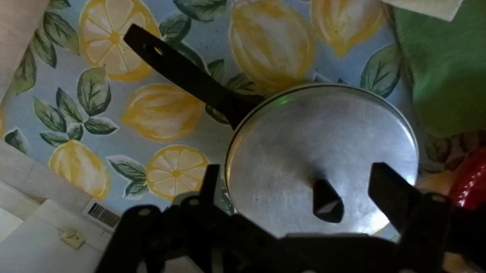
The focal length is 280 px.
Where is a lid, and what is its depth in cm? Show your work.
Location: (326, 129)
Endpoints: (226, 161), (417, 157)
Size in pixels = √((417 − 226)² + (161 − 157)²) = 191 px
True size ≈ 14.9 cm
Depth = focal length × true size ÷ size in pixels = 280 × 14.9 ÷ 191 = 21.8 cm
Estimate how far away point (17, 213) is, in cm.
130.8
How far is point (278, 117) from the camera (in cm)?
20.4
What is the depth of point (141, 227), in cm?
9.7
